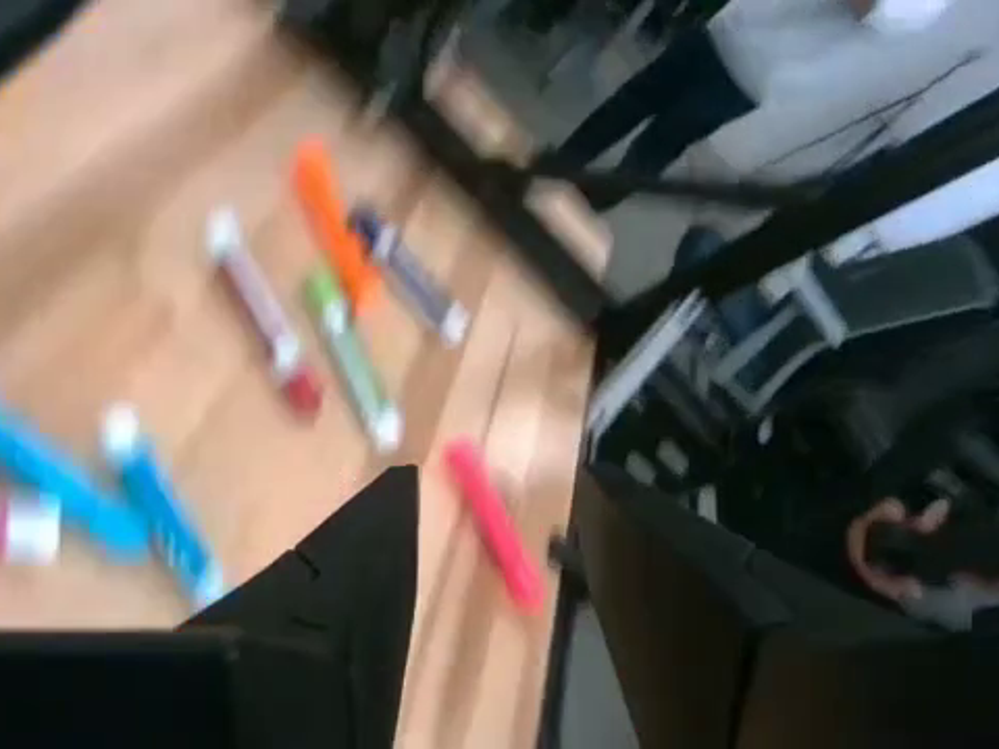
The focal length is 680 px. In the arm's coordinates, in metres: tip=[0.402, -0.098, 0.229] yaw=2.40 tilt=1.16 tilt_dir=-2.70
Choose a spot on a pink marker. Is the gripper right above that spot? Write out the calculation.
Pink marker: at (492, 527)
Going straight down, the gripper lands at: (59, 726)
Error right in the image ≈ 0.217 m
Error up in the image ≈ 0.146 m
Image right, in the arm's axes = (cos(yaw), sin(yaw)) = (cos(2.40), sin(2.40)) = (-0.737, 0.675)
Image up, in the arm's axes = (-sin(yaw), cos(yaw)) = (-0.675, -0.737)
Move = error right × image right + error up × image up = 0.217 × (-0.737, 0.675) + 0.146 × (-0.675, -0.737) = (-0.258, 0.039) m
New position = tip + move = (0.402, -0.098) + (-0.258, 0.039) = (0.144, -0.059) m
Length of the move = √((-0.258)² + 0.039²) = 0.261 m
Lined up (within 0.02 m)? 0.261 ≥ 0.02, so no
